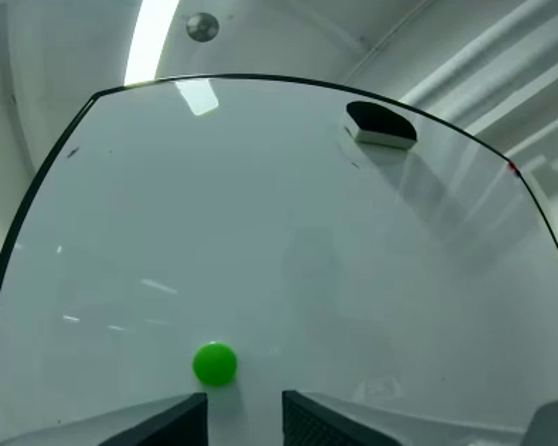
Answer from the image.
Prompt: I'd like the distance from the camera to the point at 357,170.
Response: 25.9 centimetres

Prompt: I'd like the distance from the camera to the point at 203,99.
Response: 30.0 centimetres

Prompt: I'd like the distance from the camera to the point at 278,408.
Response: 10.6 centimetres

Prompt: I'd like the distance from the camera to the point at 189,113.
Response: 27.2 centimetres

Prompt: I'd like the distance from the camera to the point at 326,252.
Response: 18.3 centimetres

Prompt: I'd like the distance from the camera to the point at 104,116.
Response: 25.7 centimetres

